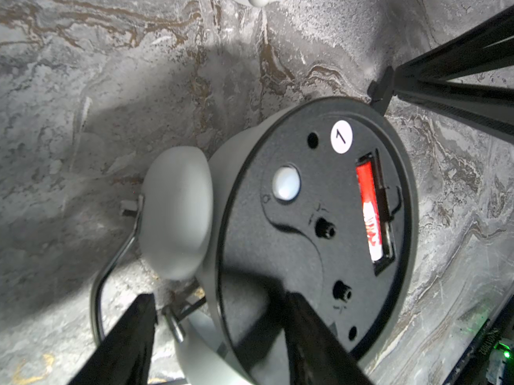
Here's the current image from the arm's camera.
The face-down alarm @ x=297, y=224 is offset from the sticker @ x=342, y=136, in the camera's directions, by 2.1 centimetres to the left, 3.1 centimetres down and 1.0 centimetres back.
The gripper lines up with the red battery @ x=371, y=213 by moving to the right.
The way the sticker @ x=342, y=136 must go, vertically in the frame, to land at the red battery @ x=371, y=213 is down.
